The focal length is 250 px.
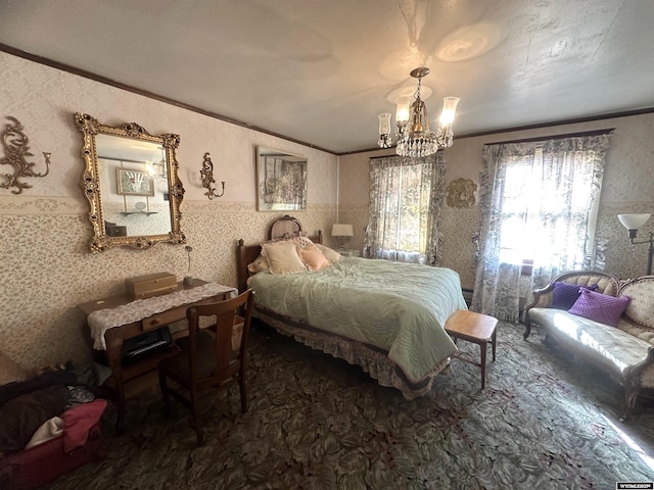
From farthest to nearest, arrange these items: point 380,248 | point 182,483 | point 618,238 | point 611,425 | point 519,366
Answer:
point 380,248
point 618,238
point 519,366
point 611,425
point 182,483

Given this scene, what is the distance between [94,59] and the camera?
1.80m

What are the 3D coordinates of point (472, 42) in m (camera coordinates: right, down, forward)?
(0.94, -1.31, 1.60)

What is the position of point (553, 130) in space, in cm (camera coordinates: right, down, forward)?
(291, -148, 318)

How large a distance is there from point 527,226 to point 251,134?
3.92m

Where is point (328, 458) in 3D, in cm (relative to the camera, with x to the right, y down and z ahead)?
(1, 132, 153)

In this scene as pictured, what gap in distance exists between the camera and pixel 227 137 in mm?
2980

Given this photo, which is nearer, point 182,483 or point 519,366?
point 182,483

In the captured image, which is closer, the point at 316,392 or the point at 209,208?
the point at 316,392

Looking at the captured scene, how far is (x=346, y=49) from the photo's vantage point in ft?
5.48

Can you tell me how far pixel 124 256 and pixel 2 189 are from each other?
0.83 m

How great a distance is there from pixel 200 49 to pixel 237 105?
947 mm

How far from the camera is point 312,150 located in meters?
4.36

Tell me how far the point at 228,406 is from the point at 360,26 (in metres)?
2.78

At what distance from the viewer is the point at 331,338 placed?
92.7 inches

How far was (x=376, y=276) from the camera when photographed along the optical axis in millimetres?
2932

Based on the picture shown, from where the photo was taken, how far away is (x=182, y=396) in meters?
1.68

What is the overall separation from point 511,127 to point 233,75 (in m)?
3.52

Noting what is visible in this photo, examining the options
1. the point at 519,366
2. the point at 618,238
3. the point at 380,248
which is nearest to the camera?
the point at 519,366

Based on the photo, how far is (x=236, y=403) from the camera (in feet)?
6.51

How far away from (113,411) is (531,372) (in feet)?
11.8

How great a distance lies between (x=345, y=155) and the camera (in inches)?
193

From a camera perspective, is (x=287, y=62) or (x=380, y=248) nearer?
(x=287, y=62)
